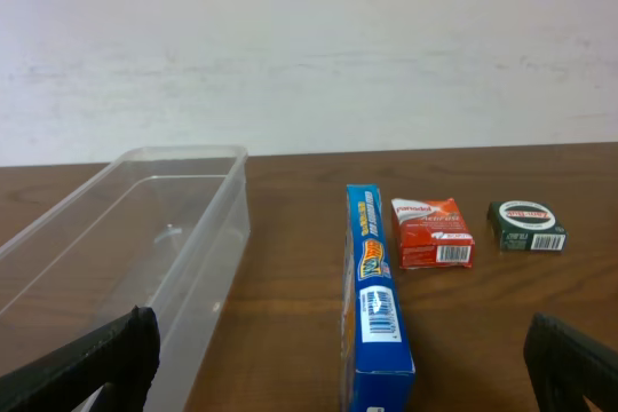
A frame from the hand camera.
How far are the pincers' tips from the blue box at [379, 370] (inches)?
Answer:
3.0 inches away.
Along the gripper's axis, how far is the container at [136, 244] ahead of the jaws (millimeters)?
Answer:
It's 268 millimeters.
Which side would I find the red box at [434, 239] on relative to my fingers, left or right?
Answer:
From what I can see, right.
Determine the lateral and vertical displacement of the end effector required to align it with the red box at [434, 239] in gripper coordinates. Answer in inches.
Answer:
To line the gripper up with the red box at [434, 239] in its own frame, it should move 3.4 inches right and 4.1 inches down.
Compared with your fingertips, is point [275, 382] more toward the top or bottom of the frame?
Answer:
Point [275, 382] is nearer the bottom of the frame than the fingertips.
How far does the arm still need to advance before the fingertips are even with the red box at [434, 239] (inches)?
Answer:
That'd be 9.2 inches.
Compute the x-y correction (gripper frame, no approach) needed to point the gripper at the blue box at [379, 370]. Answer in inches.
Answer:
Move the gripper 0.6 inches right and 2.3 inches down.
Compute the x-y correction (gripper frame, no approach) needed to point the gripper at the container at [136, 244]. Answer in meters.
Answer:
Go 0.221 meters left and 0.132 meters down.
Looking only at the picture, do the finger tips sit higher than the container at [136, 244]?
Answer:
No.
